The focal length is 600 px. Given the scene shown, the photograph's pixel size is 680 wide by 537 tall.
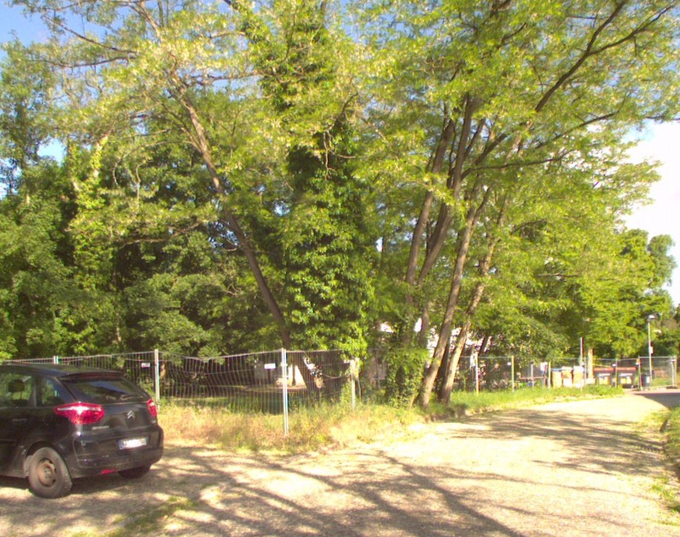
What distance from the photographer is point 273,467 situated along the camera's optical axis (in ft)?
31.4

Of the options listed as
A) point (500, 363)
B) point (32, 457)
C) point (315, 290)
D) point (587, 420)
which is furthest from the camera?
point (500, 363)

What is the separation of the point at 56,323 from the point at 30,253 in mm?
12140

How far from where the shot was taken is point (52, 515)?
609 cm

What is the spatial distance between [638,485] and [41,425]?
7.86 m

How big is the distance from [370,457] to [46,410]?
5635mm

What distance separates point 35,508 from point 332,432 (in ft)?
24.3

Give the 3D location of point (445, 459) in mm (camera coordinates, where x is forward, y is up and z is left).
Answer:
(10241, -3273, -1810)

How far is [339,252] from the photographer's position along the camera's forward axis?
15161mm

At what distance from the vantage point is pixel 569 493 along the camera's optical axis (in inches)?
293

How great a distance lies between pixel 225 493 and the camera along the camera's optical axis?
24.4ft

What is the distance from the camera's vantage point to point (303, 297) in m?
15.1

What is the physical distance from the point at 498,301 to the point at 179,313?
18130 mm

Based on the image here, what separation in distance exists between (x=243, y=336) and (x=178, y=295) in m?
4.34

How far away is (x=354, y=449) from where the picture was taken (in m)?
11.8

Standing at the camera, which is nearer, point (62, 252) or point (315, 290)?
point (315, 290)

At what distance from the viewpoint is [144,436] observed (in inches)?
305

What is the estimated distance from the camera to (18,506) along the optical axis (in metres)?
6.42

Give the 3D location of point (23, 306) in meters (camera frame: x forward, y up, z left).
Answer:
(30.78, -1.95, 16.94)

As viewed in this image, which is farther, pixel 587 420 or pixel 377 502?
pixel 587 420

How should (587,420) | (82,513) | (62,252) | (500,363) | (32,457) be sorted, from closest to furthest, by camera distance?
(82,513), (32,457), (587,420), (500,363), (62,252)

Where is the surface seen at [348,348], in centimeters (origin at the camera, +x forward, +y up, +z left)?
(1522, -202, -14)
